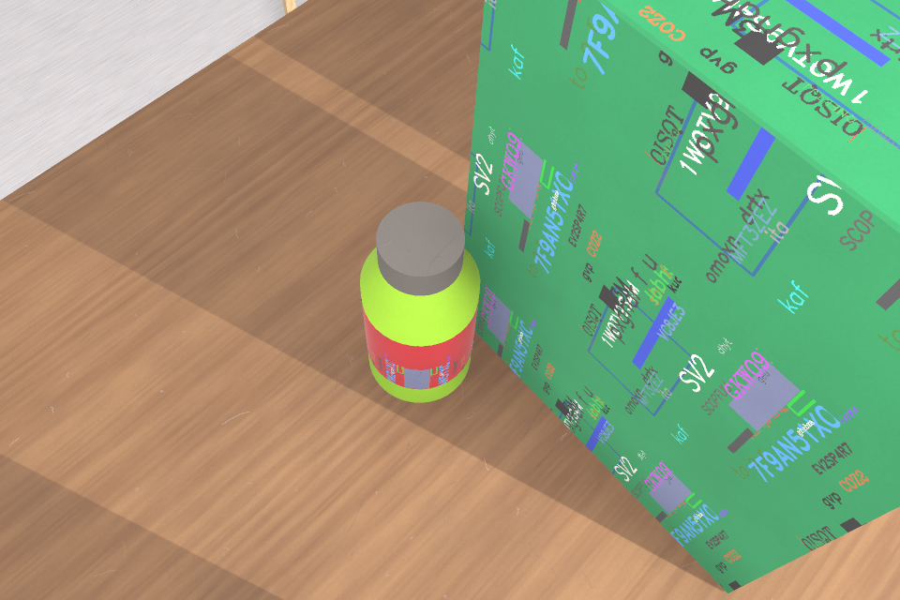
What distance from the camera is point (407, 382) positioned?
0.332 metres

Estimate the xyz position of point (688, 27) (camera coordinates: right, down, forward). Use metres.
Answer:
(0.052, -0.059, 0.179)

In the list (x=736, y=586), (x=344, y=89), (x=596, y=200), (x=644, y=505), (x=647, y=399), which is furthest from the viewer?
(x=344, y=89)

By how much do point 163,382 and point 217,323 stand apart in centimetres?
3.4

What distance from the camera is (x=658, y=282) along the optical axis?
23.0 cm

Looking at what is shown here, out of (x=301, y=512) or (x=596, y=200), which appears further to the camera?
(x=301, y=512)

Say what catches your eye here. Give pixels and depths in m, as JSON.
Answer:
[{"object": "bottle", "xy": [420, 303], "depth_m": 0.285}]

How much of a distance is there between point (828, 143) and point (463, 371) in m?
0.204

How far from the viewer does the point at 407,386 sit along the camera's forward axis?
336mm

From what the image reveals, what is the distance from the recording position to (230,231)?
1.273 ft

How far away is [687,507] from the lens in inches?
11.82

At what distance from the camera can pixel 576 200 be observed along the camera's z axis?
0.783 ft

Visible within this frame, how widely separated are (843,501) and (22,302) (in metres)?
0.333

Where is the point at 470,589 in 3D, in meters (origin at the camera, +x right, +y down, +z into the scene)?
(0.008, 0.110, 0.315)

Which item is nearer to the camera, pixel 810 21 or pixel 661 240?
pixel 810 21

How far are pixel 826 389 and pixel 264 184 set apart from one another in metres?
0.282

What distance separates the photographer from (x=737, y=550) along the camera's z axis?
0.289 m

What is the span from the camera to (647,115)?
19.3cm
